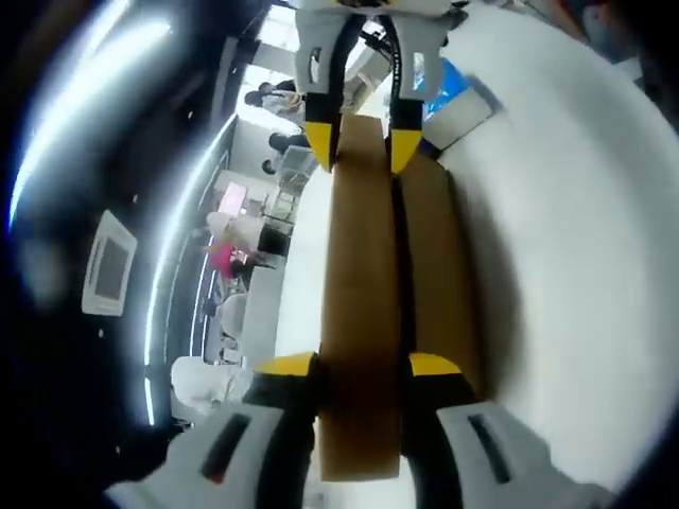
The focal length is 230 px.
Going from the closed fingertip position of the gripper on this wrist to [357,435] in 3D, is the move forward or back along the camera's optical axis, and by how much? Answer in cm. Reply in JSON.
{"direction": "back", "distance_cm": 3.8}

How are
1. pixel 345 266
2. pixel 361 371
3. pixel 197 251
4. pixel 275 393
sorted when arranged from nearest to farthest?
pixel 275 393 < pixel 361 371 < pixel 345 266 < pixel 197 251

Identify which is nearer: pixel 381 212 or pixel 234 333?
pixel 381 212

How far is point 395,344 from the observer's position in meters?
0.109

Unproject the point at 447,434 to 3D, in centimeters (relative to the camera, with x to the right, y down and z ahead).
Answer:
(2.8, 5.3, 4.8)

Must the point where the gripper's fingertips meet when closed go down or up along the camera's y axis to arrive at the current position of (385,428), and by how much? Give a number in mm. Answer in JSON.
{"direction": "down", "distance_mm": 35}

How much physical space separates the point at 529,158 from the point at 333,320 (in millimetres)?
237

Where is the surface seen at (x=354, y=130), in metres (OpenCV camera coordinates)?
(0.001, -0.117, 0.184)

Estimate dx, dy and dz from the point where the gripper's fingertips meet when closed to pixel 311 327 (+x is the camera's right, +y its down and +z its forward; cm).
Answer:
(-10.5, 12.5, 42.6)

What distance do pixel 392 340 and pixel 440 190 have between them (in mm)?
188

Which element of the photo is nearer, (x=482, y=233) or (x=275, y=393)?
(x=275, y=393)

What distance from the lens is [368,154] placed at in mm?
169

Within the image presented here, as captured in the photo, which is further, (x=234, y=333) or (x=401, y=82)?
(x=234, y=333)

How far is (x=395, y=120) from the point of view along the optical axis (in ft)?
0.443

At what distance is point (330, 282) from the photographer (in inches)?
4.84

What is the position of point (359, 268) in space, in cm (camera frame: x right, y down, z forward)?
(0.3, 0.6, 12.6)

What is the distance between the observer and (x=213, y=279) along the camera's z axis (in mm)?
4431

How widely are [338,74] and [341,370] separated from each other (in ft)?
0.599

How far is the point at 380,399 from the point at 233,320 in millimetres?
2723

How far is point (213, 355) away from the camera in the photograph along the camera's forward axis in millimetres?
3997

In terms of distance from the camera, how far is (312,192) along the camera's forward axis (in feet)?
3.151

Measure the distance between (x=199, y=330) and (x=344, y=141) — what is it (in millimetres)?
5435

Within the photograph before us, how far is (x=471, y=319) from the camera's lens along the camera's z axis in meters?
0.178

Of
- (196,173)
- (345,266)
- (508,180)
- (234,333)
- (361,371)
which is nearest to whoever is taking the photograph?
(361,371)

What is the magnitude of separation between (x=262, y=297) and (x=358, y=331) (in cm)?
105.2

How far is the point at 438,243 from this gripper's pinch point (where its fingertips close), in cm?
11.5

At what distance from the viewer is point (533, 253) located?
5.93 inches
